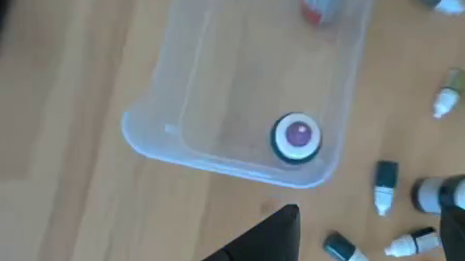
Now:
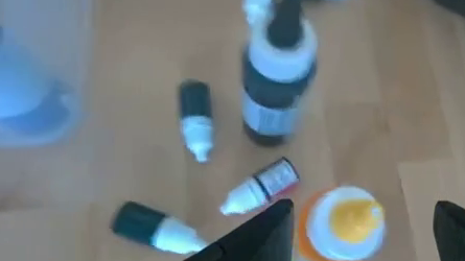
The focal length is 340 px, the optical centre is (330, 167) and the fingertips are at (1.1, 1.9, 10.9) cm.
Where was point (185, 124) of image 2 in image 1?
[378, 189]
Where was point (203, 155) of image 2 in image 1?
[383, 212]
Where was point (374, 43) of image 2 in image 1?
out of view
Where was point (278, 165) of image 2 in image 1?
[429, 233]
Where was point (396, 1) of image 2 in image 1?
out of view
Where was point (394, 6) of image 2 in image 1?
out of view
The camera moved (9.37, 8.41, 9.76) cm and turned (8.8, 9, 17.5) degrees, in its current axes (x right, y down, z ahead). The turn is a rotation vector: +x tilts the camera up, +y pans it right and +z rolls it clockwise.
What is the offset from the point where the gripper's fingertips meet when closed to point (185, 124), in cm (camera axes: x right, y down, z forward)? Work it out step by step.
Match in image 1: (378, 189)
Lens distortion: small
With the camera's turn undone = (378, 189) rotated by (-8.8, -9, -17.5) degrees = (338, 234)
Shift in x = 338 - 185 = 153 px
Pixels from centre = 338 - 330 = 8 px
Depth = (focal length * move right - pixels from centre * move ahead) / shift = (340 * 9.37 - 8 * 9.76) / 153 = (3185.8 - 78.08) / 153 = 3107.72 / 153 = 20.3 cm
Right of the camera = (x - centre x) * depth / focal length = (185 - 330) * 20.3 / 340 = -8.7 cm
Down from the camera = (y - centre y) * depth / focal length = (124 - 167) * 20.3 / 340 = -2.6 cm
Offset = (right, down, depth) - fingertips = (-8.7, -2.6, 20.3) - (1.1, 1.9, 10.9) = (-9.8, -4.5, 9.4) cm
Would the fingertips close on that exact spot? no
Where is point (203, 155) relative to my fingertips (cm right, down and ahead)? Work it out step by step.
Match in image 1: (383, 212)
Lens distortion: small
With the camera's turn undone = (383, 212) rotated by (-8.8, -9, -17.5) degrees = (350, 254)
Shift in x = 350 - 203 = 147 px
Pixels from centre = 350 - 330 = 20 px
Depth = (focal length * move right - pixels from centre * move ahead) / shift = (340 * 9.37 - 20 * 9.76) / 147 = (3185.8 - 195.2) / 147 = 2990.6 / 147 = 20.3 cm
Right of the camera = (x - centre x) * depth / focal length = (203 - 330) * 20.3 / 340 = -7.6 cm
Down from the camera = (y - centre y) * depth / focal length = (155 - 167) * 20.3 / 340 = -0.7 cm
Offset = (right, down, depth) - fingertips = (-7.6, -0.7, 20.3) - (1.1, 1.9, 10.9) = (-8.7, -2.6, 9.4) cm
Would the fingertips close on that exact spot? no
